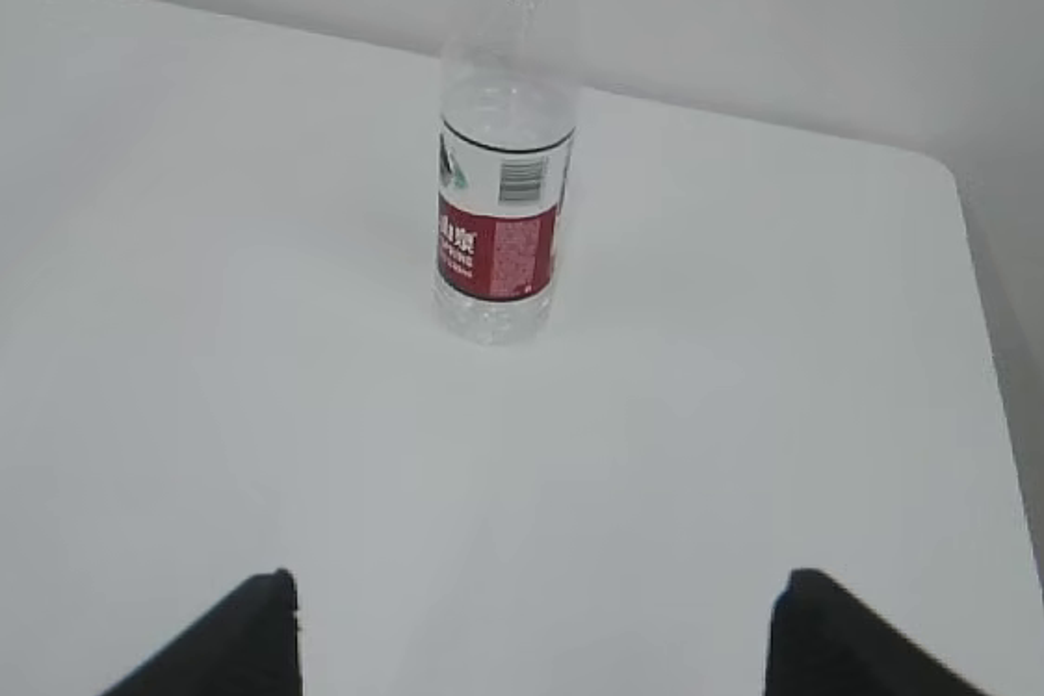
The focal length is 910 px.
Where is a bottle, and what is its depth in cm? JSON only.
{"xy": [511, 82], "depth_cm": 38.3}
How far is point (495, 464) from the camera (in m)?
0.443
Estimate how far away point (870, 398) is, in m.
0.506
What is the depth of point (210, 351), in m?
0.468
